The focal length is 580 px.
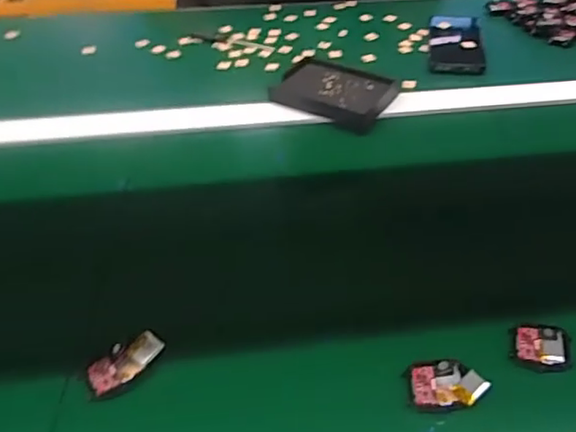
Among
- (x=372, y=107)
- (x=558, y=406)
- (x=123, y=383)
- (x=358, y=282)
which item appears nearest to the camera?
(x=558, y=406)

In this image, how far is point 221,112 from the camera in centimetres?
68.9

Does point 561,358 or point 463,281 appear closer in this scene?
point 561,358

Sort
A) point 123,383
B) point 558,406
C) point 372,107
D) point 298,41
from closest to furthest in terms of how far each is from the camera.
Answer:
1. point 558,406
2. point 123,383
3. point 372,107
4. point 298,41

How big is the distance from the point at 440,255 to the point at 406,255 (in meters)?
0.043

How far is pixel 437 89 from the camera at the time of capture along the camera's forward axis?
2.327 ft

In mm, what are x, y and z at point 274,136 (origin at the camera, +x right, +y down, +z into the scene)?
(-11, -92, 671)

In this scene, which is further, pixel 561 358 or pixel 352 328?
pixel 352 328

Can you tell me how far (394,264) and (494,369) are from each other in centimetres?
31.7

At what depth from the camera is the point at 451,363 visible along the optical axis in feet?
1.413

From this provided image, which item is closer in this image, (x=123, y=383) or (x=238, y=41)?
(x=123, y=383)

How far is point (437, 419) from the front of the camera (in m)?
0.414

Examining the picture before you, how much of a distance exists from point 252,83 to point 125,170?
0.696ft

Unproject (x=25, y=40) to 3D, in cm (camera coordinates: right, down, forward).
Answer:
(-36.6, -25.7, 90.4)

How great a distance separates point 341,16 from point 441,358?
0.620m

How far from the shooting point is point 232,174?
0.672m

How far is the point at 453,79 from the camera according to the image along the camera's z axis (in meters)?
0.721

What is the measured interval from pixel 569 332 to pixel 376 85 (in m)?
0.378

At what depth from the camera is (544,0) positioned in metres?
0.870

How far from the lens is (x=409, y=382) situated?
1.413 feet

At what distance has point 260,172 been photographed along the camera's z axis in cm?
67.8

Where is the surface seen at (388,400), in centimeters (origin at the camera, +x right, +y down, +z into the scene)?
(7.5, 13.2, 42.9)

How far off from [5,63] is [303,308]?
52.2 cm
